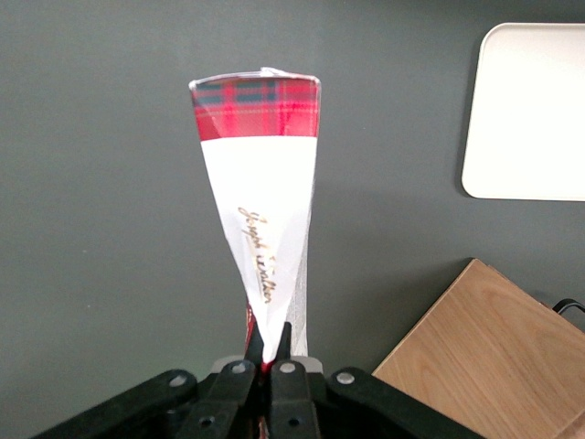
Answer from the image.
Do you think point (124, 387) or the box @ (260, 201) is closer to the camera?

box @ (260, 201)

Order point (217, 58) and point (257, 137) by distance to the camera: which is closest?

point (257, 137)

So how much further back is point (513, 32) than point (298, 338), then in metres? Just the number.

0.359

